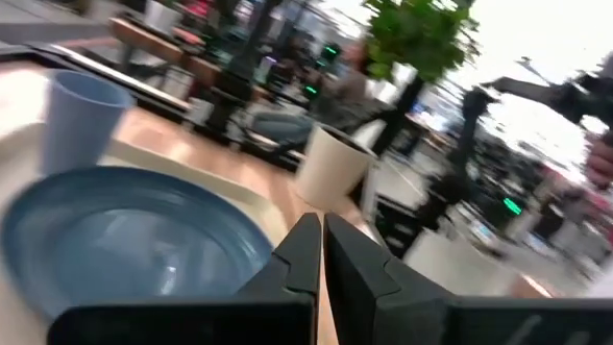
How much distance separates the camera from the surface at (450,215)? 0.942 metres
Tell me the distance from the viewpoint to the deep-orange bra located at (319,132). I can't see the deep-orange bra here.
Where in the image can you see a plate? (119,241)
